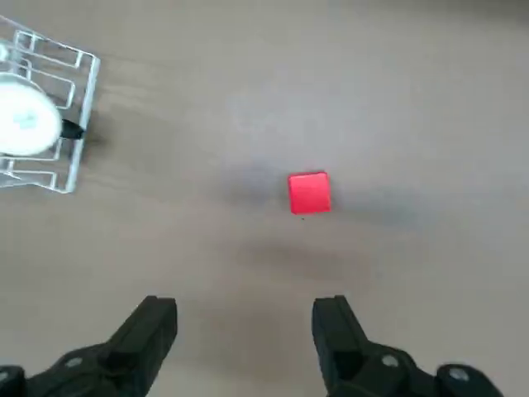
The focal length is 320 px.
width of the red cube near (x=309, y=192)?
5.1 centimetres wide.
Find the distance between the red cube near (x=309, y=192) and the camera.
The red cube near (x=309, y=192) sits about 39.2 centimetres away.
